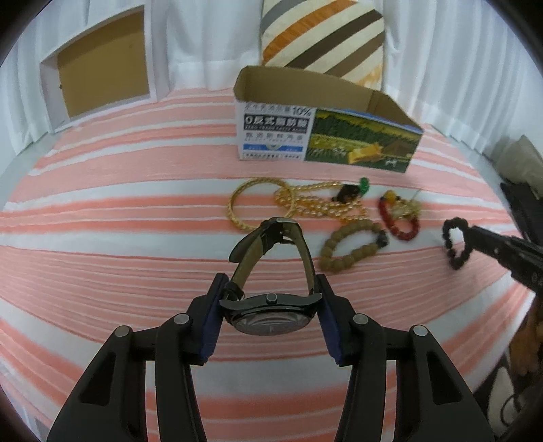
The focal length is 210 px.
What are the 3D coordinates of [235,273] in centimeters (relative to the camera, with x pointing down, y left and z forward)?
(2.6, 1.8, 10.9)

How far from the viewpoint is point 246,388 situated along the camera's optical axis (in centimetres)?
10.5

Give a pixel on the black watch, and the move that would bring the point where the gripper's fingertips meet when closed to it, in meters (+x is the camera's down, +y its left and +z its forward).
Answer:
(272,272), offset (0.003, -0.002, 0.034)

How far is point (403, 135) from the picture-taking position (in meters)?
0.233

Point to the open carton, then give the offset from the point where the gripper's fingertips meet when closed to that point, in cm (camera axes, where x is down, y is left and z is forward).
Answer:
[322, 136], offset (-14.5, -6.7, 10.9)

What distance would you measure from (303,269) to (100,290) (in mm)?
180

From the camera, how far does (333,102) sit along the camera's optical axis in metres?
0.371

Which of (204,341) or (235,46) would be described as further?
(235,46)

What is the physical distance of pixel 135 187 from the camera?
21.5 cm

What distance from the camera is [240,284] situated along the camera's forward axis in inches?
4.20

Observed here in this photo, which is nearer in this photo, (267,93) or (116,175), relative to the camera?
(116,175)

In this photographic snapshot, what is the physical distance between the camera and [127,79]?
1.341ft

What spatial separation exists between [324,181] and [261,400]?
9.23 inches

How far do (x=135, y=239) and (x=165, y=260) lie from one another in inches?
1.71

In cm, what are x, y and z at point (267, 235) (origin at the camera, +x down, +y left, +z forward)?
(0.6, 0.1, 13.3)

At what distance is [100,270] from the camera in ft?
0.469

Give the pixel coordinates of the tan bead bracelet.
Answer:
(353, 247)

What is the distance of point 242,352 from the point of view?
0.122 m

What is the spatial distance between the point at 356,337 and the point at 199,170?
23.8 cm

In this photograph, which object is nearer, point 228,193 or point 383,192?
point 228,193
